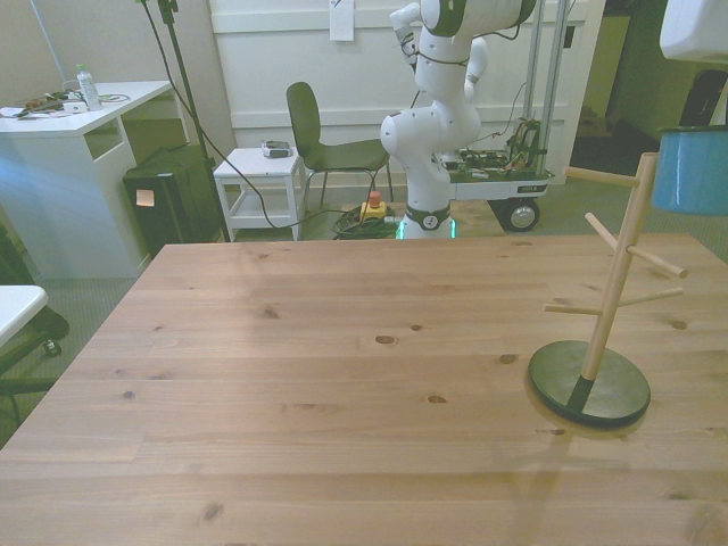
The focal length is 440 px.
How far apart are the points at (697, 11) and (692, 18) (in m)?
0.006
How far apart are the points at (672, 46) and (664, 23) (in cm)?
2.7
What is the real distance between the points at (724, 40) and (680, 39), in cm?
3.4
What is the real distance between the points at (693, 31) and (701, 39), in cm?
1.0
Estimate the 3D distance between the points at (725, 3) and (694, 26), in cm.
3.2
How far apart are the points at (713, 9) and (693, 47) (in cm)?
3.0
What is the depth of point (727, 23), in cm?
37.2
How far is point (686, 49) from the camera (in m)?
0.382
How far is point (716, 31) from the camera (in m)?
0.372
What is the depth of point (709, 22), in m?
0.369
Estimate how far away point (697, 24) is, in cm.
36.8
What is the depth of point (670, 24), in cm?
39.2
